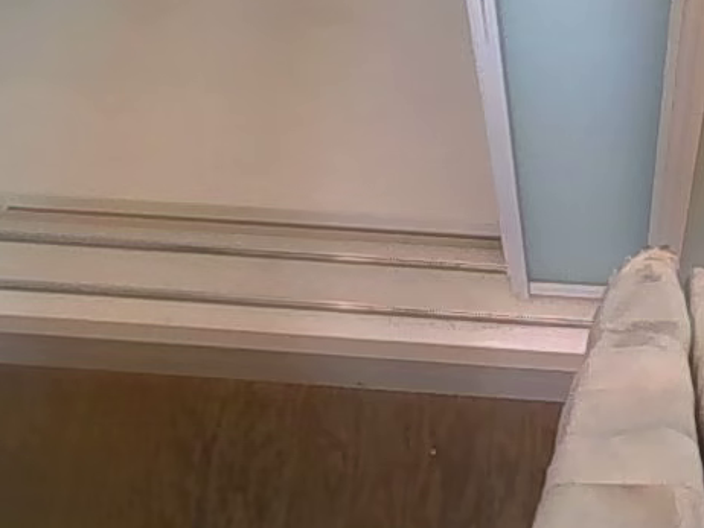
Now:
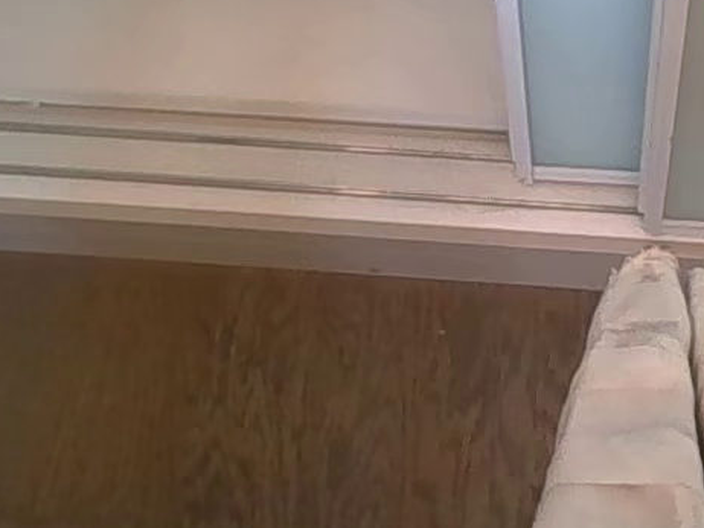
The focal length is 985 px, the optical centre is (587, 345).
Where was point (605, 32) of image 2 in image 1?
[606, 163]
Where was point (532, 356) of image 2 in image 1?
[529, 479]
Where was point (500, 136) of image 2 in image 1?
[493, 242]
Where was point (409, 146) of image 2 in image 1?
[398, 255]
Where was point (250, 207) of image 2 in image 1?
[229, 324]
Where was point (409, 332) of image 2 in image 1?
[398, 452]
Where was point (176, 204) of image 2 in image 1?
[150, 320]
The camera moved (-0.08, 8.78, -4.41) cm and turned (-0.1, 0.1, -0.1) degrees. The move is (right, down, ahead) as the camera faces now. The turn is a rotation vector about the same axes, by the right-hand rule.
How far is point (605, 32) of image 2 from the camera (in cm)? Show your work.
Match in image 1: (606, 163)
Lens distortion: small
Without the rotation = (606, 163) rotated by (0.1, -0.1, 0.1) degrees = (605, 161)
Shift in y = 161 - 32 = 129 px
Pixels from centre = 161 - 345 = -184 px
Depth = (focal length * move down - pixels from centre * move ahead) / shift = (985 * 8.78 - (-184) * (-4.41)) / 129 = (8648.3 - 811.44) / 129 = 7836.86 / 129 = 60.8 cm
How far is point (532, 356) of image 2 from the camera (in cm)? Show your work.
Match in image 1: (529, 479)
Lens distortion: small
Without the rotation = (529, 479) rotated by (0.1, -0.1, 0.1) degrees = (527, 477)
Shift in y = 477 - 356 = 121 px
Pixels from centre = 477 - 345 = 132 px
Depth = (focal length * move down - pixels from centre * move ahead) / shift = (985 * 8.78 - 132 * (-4.41)) / 121 = (8648.3 - (-582.12)) / 121 = 9230.42 / 121 = 76.3 cm
